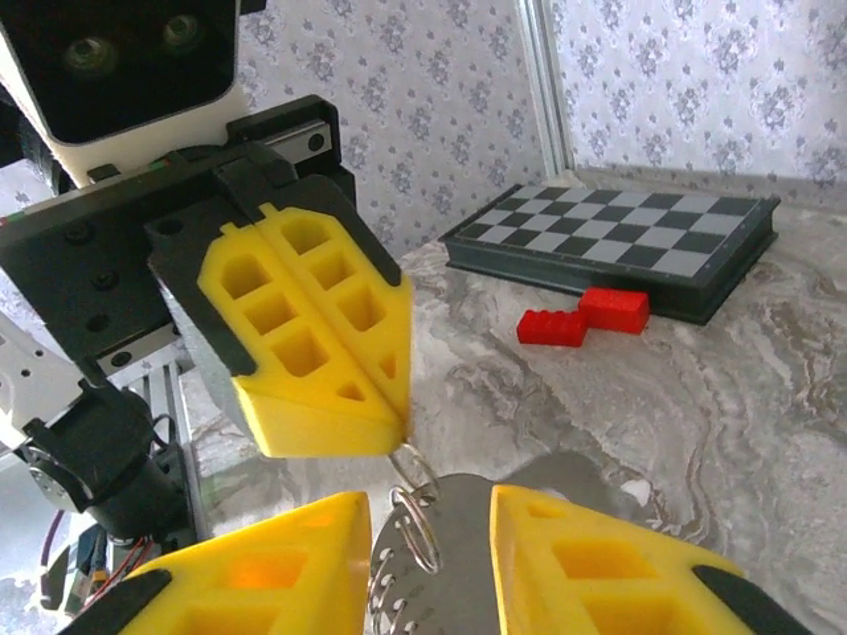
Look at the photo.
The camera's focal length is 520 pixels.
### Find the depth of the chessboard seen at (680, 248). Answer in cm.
approximately 51.7 cm

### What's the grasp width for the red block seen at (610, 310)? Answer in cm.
approximately 3.9 cm

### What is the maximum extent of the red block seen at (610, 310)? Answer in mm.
approximately 66 mm

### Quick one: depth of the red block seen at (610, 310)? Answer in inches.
approximately 19.4 in

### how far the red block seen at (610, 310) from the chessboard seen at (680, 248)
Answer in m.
approximately 0.105 m

